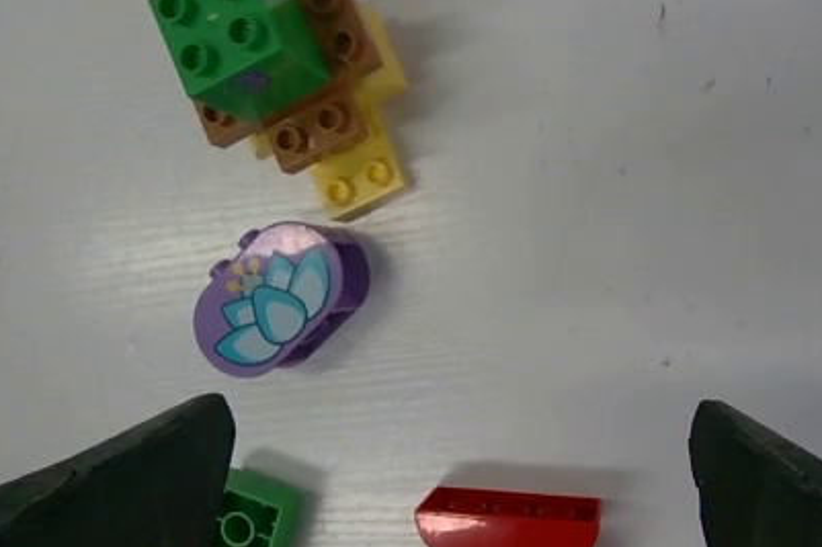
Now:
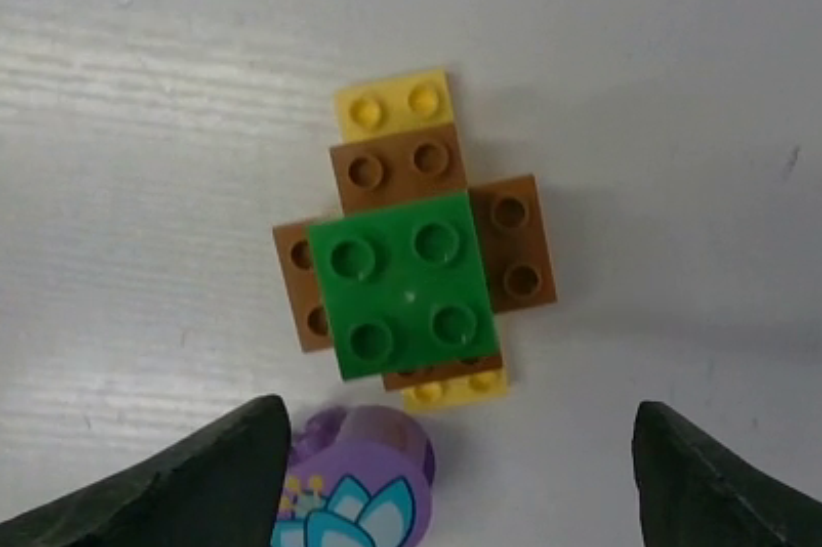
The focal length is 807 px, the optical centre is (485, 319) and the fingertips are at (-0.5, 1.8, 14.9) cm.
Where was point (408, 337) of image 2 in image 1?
[217, 48]
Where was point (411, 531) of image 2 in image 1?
[330, 291]
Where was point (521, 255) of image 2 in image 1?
[338, 26]
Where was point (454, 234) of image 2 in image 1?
out of view
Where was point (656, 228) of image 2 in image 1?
[496, 30]
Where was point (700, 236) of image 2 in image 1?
[532, 28]
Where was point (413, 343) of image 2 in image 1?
[222, 53]
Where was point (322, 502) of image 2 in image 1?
[261, 279]
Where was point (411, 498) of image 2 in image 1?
[324, 263]
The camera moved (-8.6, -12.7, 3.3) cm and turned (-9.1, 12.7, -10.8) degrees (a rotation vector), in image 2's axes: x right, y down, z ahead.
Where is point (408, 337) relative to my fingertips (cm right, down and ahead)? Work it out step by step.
Match in image 1: (217, 48)
Lens distortion: small
With the camera's turn undone = (217, 48) rotated by (9.1, -12.7, 10.8) degrees = (50, -217)
Disparity in y = -217 - 337 = -554 px
Pixels from centre = -217 - 319 = -536 px
Depth = (focal length × move down - pixels from centre × move ahead) / disparity = (807 × (-12.7) - (-536) × 3.3) / (-554) = (-10248.9 - (-1768.8)) / (-554) = -8480.1 / (-554) = 15.3 cm
Right of the camera = (x - centre x) × depth / focal length = (408 - 485) × 15.3 / 807 = -1.5 cm
Down from the camera = (y - centre y) × depth / focal length = (337 - 319) × 15.3 / 807 = 0.3 cm
From the fingertips = (right, down, depth) - fingertips = (-1.5, 0.3, 15.3) - (-0.5, 1.8, 14.9) = (-1.0, -1.5, 0.4) cm
Would the fingertips close on that exact spot? maybe
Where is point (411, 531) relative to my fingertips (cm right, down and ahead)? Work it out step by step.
Match in image 1: (330, 291)
Lens distortion: small
With the camera's turn undone = (330, 291) rotated by (9.1, -12.7, 10.8) degrees = (150, 105)
Disparity in y = 105 - 531 = -426 px
Pixels from centre = 105 - 319 = -214 px
Depth = (focal length × move down - pixels from centre × move ahead) / disparity = (807 × (-12.7) - (-214) × 3.3) / (-426) = (-10248.9 - (-706.2)) / (-426) = -9542.7 / (-426) = 22.4 cm
Right of the camera = (x - centre x) × depth / focal length = (411 - 485) × 22.4 / 807 = -2.1 cm
Down from the camera = (y - centre y) × depth / focal length = (531 - 319) × 22.4 / 807 = 5.9 cm
From the fingertips = (right, down, depth) - fingertips = (-2.1, 5.9, 22.4) - (-0.5, 1.8, 14.9) = (-1.6, 4.1, 7.5) cm
Would the fingertips close on that exact spot? no
